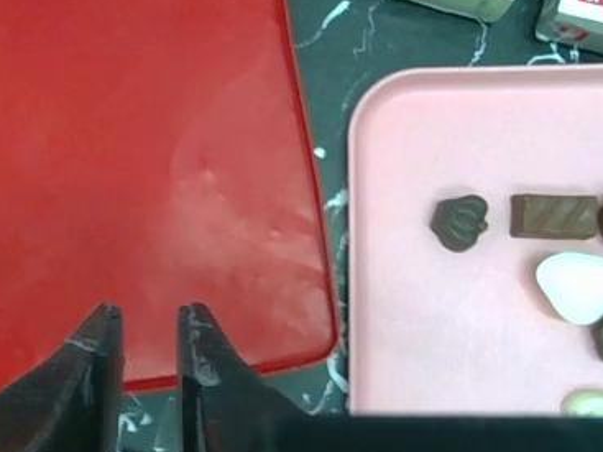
**Question:** From the camera's point of view, which is nearer: the point at (289, 433) or the point at (373, 355)?
**Answer:** The point at (289, 433).

**Question:** how far away is the point at (569, 106) from the camera in this shot
**Answer:** Approx. 14.5 inches.

**Question:** Please compute the straight-line distance between the point at (569, 106) and the point at (373, 355).
**Answer:** Approx. 6.0 inches.

**Question:** Tell me the distance from the viewpoint to the point at (132, 97).
**Answer:** Approx. 14.4 inches.

**Question:** What's the camera's distance to the point at (480, 109)?
**Answer:** Approx. 14.4 inches.

